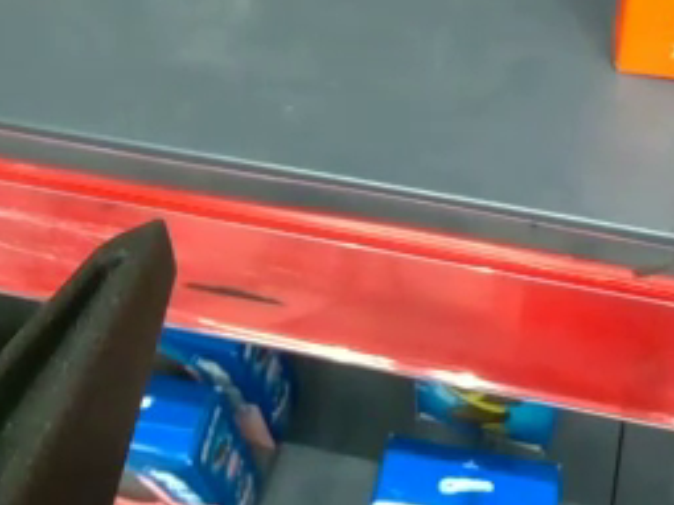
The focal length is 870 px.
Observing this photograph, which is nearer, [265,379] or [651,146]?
[651,146]

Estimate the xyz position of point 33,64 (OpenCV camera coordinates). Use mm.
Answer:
(-87, -54, 265)

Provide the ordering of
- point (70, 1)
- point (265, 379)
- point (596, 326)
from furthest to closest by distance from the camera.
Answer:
point (265, 379) > point (70, 1) > point (596, 326)

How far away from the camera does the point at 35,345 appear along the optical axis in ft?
0.322

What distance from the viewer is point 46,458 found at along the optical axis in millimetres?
86

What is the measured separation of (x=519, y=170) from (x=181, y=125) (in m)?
0.094

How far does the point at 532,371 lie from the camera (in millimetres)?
229

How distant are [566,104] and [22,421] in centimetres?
18.4

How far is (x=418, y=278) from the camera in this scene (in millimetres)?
222

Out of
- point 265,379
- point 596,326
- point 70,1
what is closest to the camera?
point 596,326

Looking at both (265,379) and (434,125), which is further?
(265,379)

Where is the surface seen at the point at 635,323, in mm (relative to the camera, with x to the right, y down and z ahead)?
(75, 18, 210)

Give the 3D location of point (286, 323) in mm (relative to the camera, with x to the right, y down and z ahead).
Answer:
(-13, 20, 246)

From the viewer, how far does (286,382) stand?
65.5 cm

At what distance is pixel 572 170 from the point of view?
22.3cm

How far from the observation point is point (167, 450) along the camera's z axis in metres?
0.514

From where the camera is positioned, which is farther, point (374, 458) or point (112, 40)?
point (374, 458)

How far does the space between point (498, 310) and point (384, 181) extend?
0.147ft

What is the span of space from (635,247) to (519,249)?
1.14 inches

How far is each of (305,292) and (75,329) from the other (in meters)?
0.136

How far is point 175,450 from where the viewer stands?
0.514 meters

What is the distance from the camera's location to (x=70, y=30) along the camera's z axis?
27.3cm

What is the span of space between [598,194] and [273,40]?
10.8cm
